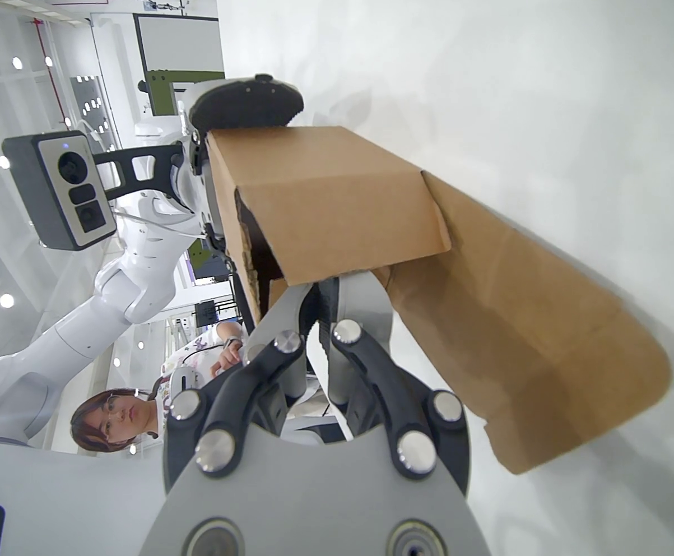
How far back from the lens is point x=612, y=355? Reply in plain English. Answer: Measured from the camera, point x=612, y=355 is 6.5 cm away.
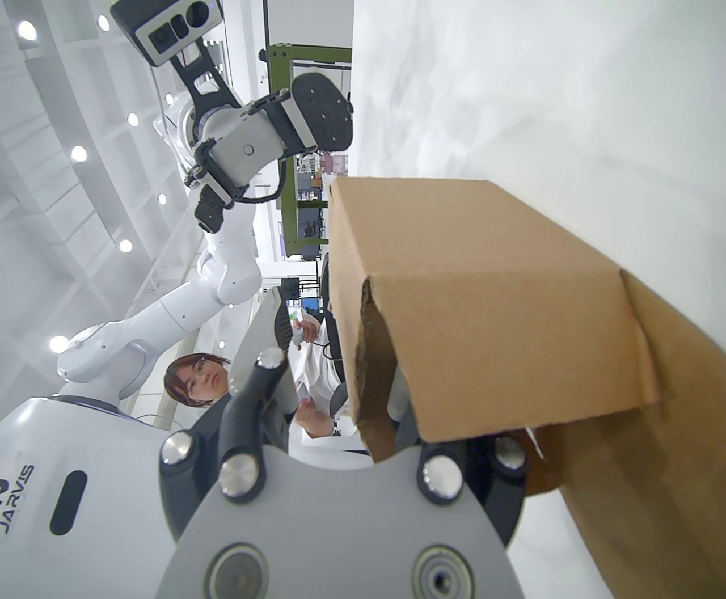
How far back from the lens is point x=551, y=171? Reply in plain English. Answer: Measured from the camera, point x=551, y=171 is 9.7 cm away.
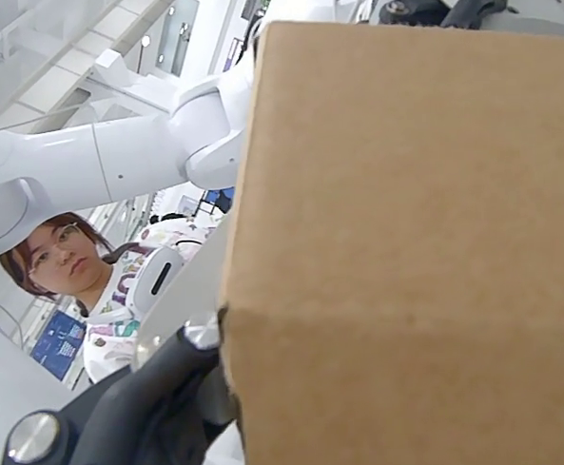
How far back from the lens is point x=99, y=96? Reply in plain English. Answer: Measured from the camera, point x=99, y=96 is 503.0 cm away.
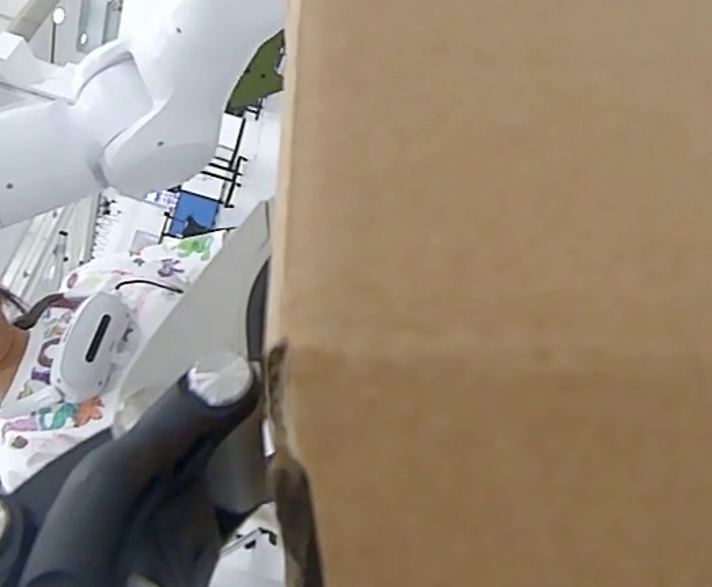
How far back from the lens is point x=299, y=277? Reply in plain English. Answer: Measured from the camera, point x=299, y=277 is 5.7 cm away.
